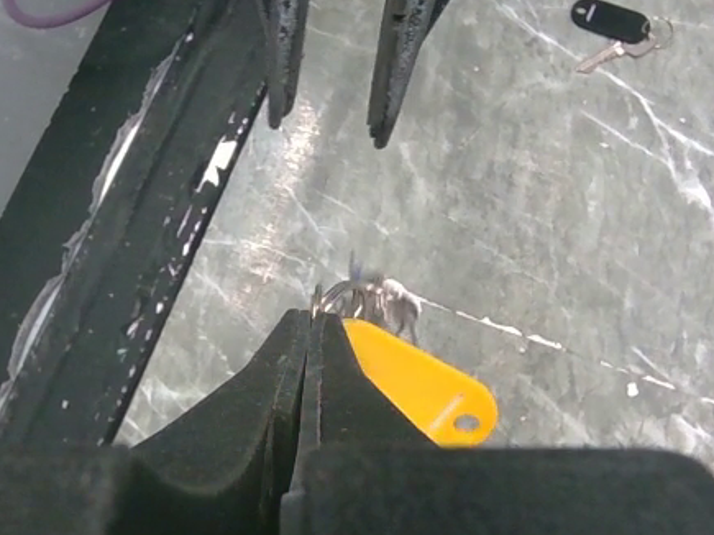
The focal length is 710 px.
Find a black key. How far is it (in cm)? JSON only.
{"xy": [613, 22], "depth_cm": 44.5}
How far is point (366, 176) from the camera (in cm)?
42.8
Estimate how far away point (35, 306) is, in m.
0.410
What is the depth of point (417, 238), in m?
0.414
